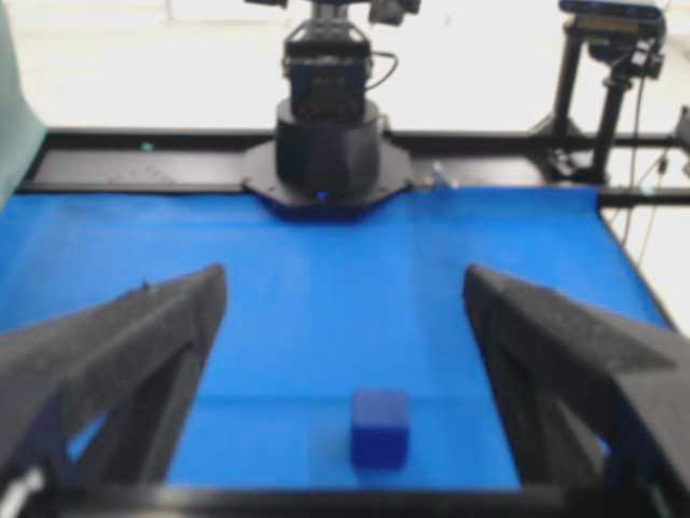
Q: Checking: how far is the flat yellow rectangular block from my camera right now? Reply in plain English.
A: This photo doesn't show any flat yellow rectangular block.
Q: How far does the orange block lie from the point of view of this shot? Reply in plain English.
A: I can't see the orange block here.
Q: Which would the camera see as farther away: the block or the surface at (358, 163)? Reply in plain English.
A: the surface at (358, 163)
